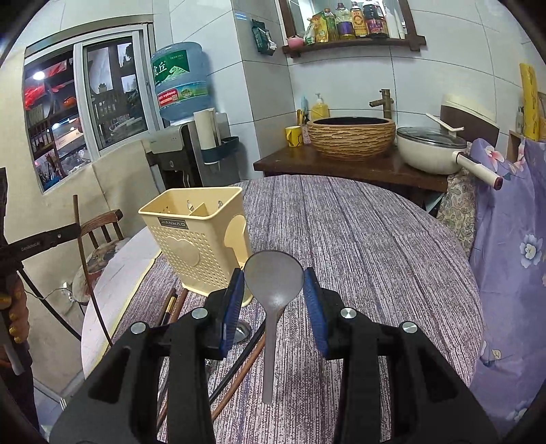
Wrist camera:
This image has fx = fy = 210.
> Estimate the distance from the camera to the spot at [325, 324]. A rough figure will do. Don't use digits.
seven centimetres
> Tell me the depth offset from the spot at [397, 221] to the spot at [433, 166]. A rough figure will do. Don't use digits.
twelve centimetres
> Order the spot at [381, 230] and the spot at [128, 223] by distance to the camera: which is closest?
the spot at [381, 230]
> i need the depth for the spot at [295, 341]
A rough figure will do. Don't use digits.
twenty-two centimetres
> Please give distance of the spot at [197, 110] from the spot at [128, 223]. A rough figure will do. Don't use digits.
sixty-six centimetres
> What's the range from the camera to the spot at [197, 110]? A rough figure will do. Don't use digits.
eighty-four centimetres
